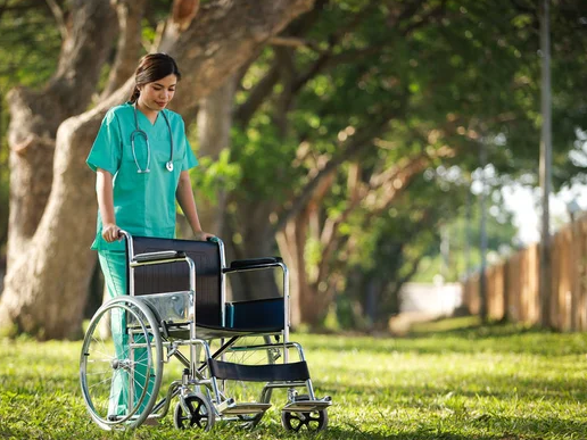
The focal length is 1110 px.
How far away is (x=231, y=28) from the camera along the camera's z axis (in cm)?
1121

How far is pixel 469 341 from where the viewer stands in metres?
17.1

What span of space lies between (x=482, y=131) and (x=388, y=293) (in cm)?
1674

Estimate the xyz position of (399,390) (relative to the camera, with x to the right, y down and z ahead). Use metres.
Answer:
(0.81, 1.31, 8.49)

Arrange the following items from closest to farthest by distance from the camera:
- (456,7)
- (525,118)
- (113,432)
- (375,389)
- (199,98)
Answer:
(113,432), (375,389), (199,98), (456,7), (525,118)

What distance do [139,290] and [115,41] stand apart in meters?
13.5

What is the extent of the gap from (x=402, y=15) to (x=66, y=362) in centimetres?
1018

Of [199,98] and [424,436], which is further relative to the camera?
[199,98]

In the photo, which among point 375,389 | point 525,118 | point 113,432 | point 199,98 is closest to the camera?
point 113,432

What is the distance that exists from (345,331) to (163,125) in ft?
65.7

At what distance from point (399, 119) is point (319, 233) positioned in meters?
8.55

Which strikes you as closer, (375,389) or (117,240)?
(117,240)

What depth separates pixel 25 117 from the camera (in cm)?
1427

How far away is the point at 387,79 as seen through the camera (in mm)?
20659

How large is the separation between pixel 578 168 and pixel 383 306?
54.9 ft

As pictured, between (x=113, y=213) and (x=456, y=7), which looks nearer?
(x=113, y=213)

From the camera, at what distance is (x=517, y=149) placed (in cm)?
2367

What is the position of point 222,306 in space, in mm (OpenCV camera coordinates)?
(-392, 476, 6107)

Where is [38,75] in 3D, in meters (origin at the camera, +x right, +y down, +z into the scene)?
(-4.73, -2.68, 20.50)

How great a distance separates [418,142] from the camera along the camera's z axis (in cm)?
2466

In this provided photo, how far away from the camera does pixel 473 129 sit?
2580cm

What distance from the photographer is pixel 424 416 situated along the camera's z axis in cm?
668

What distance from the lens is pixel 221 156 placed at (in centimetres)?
1452
